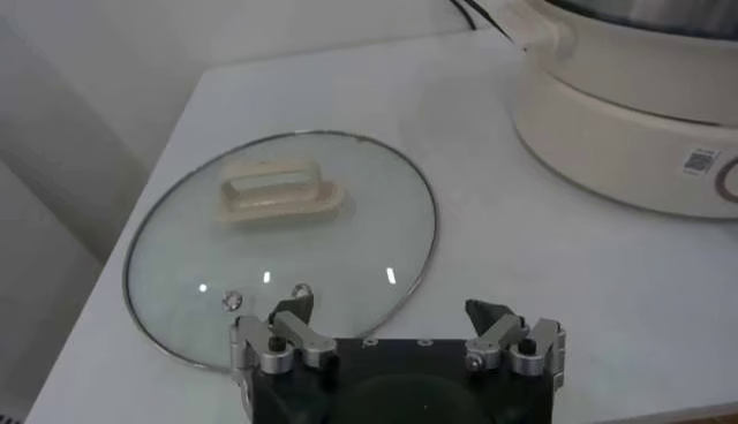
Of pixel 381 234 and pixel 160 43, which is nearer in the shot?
pixel 381 234

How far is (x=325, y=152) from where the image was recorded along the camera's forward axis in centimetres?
41.9

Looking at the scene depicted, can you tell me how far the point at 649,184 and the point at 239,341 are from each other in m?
0.325

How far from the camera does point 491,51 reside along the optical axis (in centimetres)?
56.0

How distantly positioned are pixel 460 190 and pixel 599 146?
121mm

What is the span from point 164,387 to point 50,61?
0.609 meters

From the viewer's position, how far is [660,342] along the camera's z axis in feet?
0.822

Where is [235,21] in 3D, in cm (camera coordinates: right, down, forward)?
(-21.0, -29.9, 58.6)

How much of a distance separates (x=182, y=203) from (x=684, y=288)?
44.2 cm

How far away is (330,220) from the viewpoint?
1.142 ft

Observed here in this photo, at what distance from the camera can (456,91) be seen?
1.617ft

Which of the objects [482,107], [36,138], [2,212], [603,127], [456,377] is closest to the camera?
[456,377]

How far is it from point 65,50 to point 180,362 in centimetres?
58.6

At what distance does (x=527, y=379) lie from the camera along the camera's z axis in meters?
0.139

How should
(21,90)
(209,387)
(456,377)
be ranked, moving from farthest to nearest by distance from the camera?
(21,90), (209,387), (456,377)

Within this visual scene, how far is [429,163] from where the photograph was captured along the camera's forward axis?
401 mm

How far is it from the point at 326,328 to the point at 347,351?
0.130 metres

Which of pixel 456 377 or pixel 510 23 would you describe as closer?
pixel 456 377

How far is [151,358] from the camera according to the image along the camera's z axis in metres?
0.276

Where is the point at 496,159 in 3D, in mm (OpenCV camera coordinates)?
(130, -56, 394)

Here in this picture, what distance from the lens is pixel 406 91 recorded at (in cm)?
50.6

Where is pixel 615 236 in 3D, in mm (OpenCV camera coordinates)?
(203, 19, 313)

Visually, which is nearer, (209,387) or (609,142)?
(209,387)
